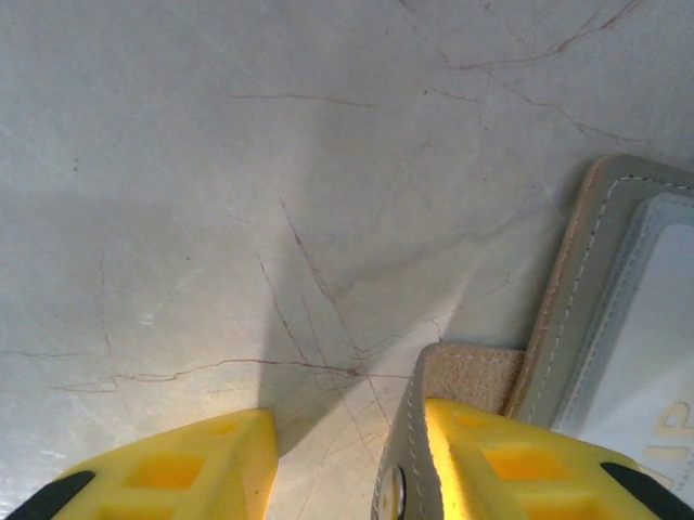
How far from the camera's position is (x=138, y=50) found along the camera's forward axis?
0.214ft

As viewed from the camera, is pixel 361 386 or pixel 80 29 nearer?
pixel 80 29

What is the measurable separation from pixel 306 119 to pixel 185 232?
2.9 centimetres

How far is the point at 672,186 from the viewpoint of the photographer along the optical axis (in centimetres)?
7.6

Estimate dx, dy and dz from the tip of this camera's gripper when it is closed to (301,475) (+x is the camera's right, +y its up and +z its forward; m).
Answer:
(-0.009, -0.012, 0.001)

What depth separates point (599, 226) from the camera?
0.077 m

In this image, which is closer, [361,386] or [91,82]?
[91,82]

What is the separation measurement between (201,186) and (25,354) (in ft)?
0.154

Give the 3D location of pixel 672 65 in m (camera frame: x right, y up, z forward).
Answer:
(0.057, 0.034, 0.073)

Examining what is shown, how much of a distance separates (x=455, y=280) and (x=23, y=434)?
9.1 centimetres

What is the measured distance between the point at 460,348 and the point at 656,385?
41mm

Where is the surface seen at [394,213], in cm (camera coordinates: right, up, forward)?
(1.0, 0.9, 7.7)

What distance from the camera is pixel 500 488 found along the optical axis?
0.058 metres

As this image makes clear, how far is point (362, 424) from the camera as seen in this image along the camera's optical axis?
0.091 meters

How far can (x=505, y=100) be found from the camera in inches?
2.85

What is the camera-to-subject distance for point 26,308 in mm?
76

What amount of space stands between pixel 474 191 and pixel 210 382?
6.3 centimetres

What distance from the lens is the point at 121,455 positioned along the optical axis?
67 millimetres

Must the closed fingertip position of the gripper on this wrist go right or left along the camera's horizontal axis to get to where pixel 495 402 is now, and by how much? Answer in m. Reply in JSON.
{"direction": "right", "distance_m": 0.032}

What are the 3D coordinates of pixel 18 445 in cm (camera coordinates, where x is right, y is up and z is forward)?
(-6.5, -3.7, 8.5)

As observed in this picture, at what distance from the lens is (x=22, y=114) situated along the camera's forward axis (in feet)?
0.218

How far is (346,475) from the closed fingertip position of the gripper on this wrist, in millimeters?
13

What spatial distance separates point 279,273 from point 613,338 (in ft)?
0.215
